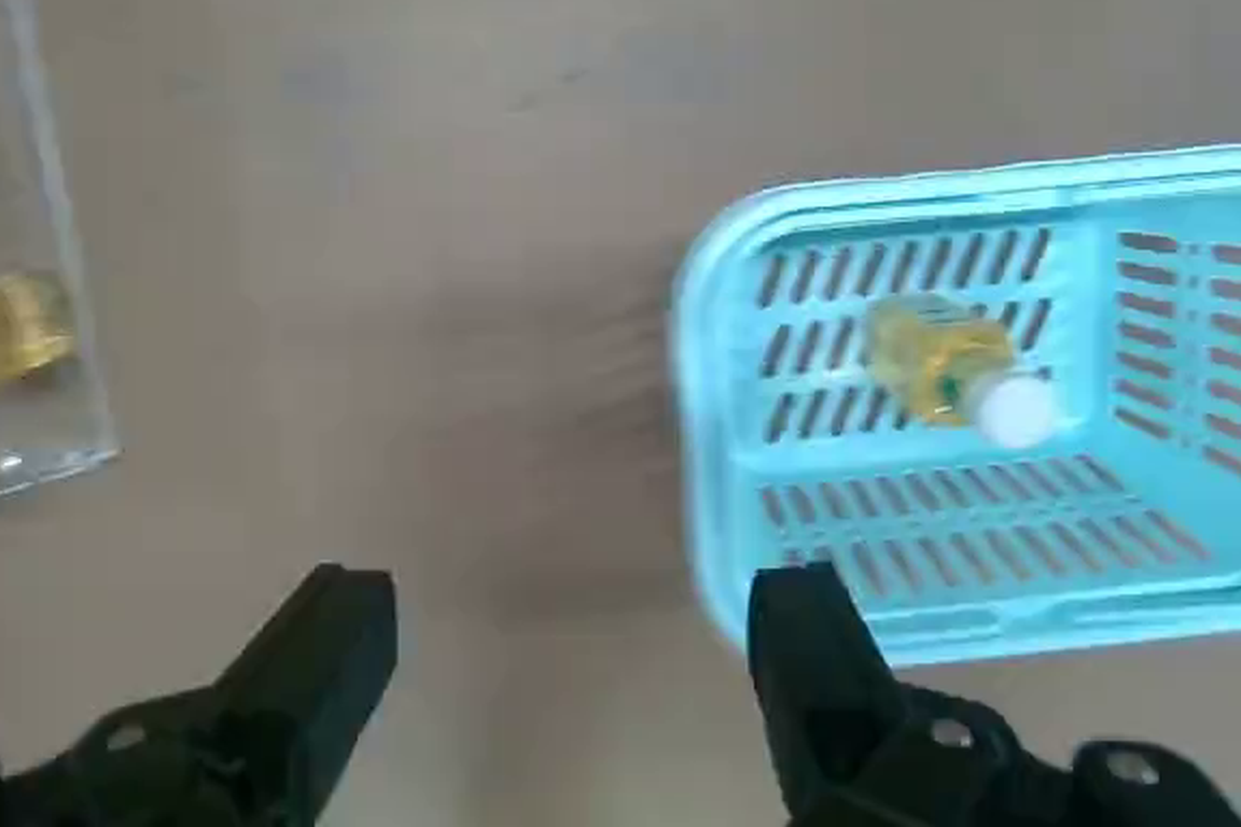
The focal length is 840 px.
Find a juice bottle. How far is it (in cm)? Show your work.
Pixel: (949, 362)
Opposite edges: (937, 424), (985, 320)
Apparent span = √((985 - 937)² + (424 - 320)²) = 115 px
Physical span ≈ 6.3 cm
Distance = focal length · physical span / apparent span = 840 · 6.3 / 115 = 46.0 cm
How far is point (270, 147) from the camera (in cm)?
51.7
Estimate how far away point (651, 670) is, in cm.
60.0
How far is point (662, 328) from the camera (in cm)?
54.9
